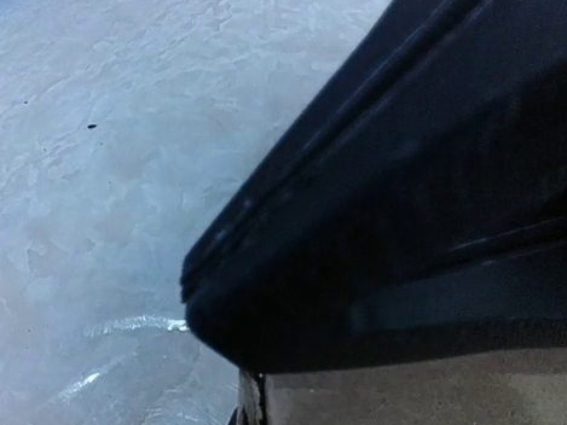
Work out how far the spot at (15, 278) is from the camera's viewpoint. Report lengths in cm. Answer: ~18.6 centimeters
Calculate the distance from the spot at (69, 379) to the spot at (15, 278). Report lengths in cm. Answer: ~6.5 centimeters
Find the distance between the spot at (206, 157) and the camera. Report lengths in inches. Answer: ~9.2 inches
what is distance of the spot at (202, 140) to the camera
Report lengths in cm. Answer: ~24.1 centimeters
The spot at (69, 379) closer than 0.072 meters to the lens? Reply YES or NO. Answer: NO
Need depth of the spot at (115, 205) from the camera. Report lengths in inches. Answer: ~8.4 inches
